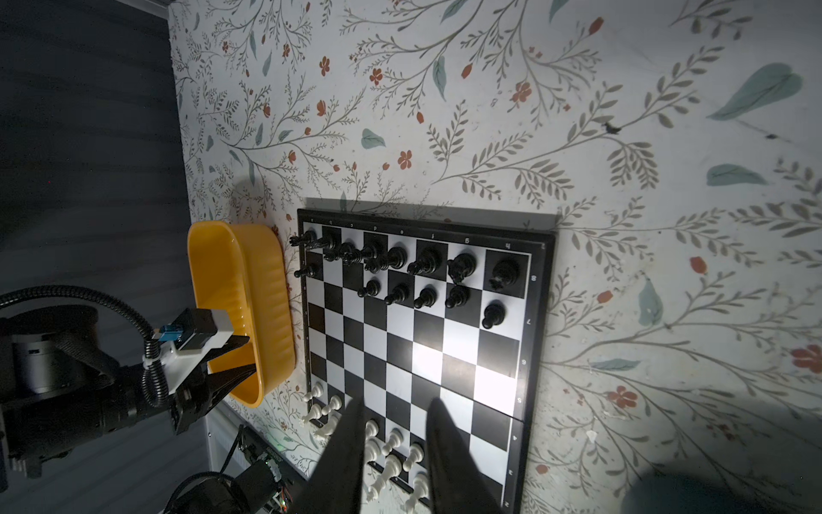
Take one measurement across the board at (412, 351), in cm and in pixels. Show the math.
Real span ≈ 24.6 cm
Endpoints: (402, 461), (426, 221)
Span in pixels = √((426 − 402)² + (461 − 221)²) = 241 px
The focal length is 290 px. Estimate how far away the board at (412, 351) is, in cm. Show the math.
Distance from the camera = focal length × real span ÷ span in pixels = 290 × 24.6 ÷ 241 = 29.6 cm
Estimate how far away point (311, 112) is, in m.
0.335
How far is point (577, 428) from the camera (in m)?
0.223
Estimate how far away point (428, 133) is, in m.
0.255
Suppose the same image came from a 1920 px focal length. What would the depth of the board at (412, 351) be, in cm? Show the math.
Distance from the camera = focal length × real span ÷ span in pixels = 1920 × 24.6 ÷ 241 = 196.0 cm
